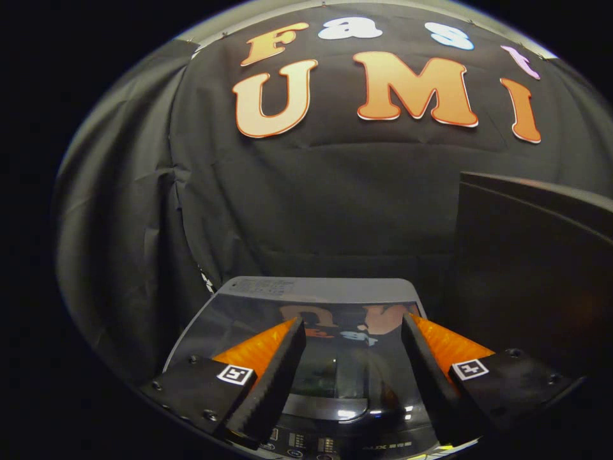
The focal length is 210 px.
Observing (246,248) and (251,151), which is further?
(246,248)

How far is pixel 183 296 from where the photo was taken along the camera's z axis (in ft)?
2.359

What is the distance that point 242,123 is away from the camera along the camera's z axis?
24.53 inches

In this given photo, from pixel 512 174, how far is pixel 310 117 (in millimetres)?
659

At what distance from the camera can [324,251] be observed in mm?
676

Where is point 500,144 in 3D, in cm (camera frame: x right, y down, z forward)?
(54.8, -31.3, 36.7)

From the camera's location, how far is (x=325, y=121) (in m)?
0.533

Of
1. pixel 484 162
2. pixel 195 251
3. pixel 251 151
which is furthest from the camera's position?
pixel 195 251

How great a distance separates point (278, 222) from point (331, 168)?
0.267 metres

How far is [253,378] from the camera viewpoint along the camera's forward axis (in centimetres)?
6.9

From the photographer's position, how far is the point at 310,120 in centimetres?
54.7

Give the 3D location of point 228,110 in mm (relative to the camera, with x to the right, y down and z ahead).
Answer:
(-326, -507, 624)

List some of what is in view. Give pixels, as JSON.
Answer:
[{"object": "control panel", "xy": [321, 444]}, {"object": "grey washing machine", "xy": [321, 289]}]

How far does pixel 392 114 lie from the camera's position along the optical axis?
458 mm

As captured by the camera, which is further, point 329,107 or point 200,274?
point 200,274

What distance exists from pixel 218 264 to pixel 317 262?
1.406 ft

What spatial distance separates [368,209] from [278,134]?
0.392 m

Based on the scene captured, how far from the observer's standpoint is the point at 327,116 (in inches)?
20.73
